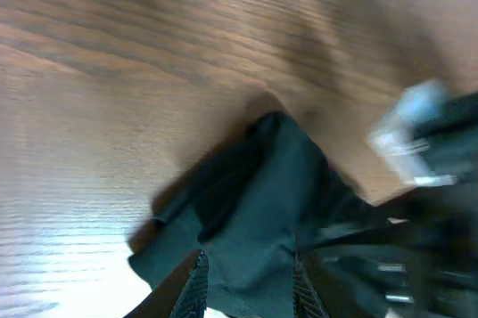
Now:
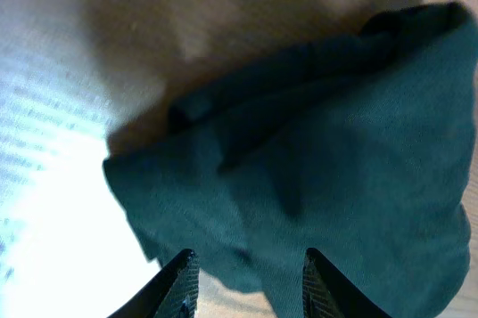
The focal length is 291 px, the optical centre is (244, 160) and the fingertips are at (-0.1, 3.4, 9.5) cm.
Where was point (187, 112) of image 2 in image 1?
[160, 217]
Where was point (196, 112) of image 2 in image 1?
[165, 218]
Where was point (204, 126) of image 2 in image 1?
[177, 217]
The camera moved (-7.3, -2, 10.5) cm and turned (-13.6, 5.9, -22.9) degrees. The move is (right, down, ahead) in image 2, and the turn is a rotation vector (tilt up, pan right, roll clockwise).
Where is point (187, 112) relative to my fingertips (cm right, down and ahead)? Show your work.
Same point in image 1: (160, 217)
Lens distortion: small
With the camera's turn undone = (160, 217) rotated by (13.6, -5.9, 22.9) degrees = (125, 105)
Shift in x = 125 - 187 = -62 px
Pixels from centre = 125 - 244 = -119 px
Depth = (focal length · move right - pixels from centre · move ahead) / shift = (291 · (-7.3) - (-119) · 10.5) / (-62) = (-2124.3 - (-1249.5)) / (-62) = -874.8 / (-62) = 14.1 cm
Right of the camera = (x - centre x) · depth / focal length = (187 - 244) · 14.1 / 291 = -2.8 cm
Down from the camera = (y - centre y) · depth / focal length = (112 - 160) · 14.1 / 291 = -2.3 cm
Offset = (right, down, depth) - fingertips = (-2.8, -2.3, 14.1) - (-0.1, 3.4, 9.5) = (-2.7, -5.7, 4.6) cm
Between the fingers? no
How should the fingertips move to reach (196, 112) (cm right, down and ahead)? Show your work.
Same point in image 1: (165, 218)
Lens distortion: small
With the camera's turn undone = (165, 218) rotated by (13.6, -5.9, 22.9) degrees = (130, 108)
Shift in x = 130 - 196 = -66 px
Pixels from centre = 130 - 244 = -114 px
Depth = (focal length · move right - pixels from centre · move ahead) / shift = (291 · (-7.3) - (-114) · 10.5) / (-66) = (-2124.3 - (-1197)) / (-66) = -927.3 / (-66) = 14.0 cm
Right of the camera = (x - centre x) · depth / focal length = (196 - 244) · 14.0 / 291 = -2.3 cm
Down from the camera = (y - centre y) · depth / focal length = (112 - 160) · 14.0 / 291 = -2.3 cm
Offset = (right, down, depth) - fingertips = (-2.3, -2.3, 14.0) - (-0.1, 3.4, 9.5) = (-2.2, -5.7, 4.5) cm
Between the fingers? no
